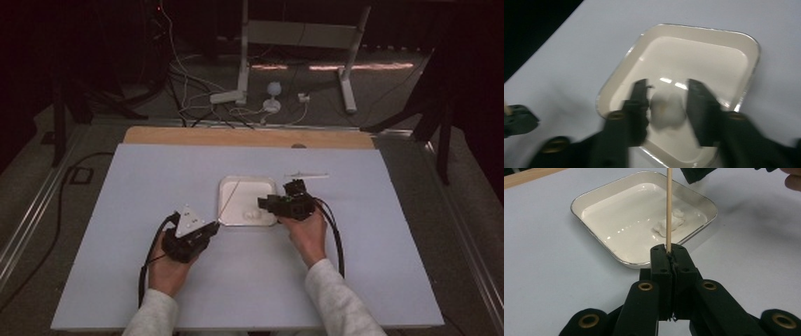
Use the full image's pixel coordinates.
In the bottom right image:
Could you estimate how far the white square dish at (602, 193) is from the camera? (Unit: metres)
0.254 m
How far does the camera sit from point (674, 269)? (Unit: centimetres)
8.5 cm
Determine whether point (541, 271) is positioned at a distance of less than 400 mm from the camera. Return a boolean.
true
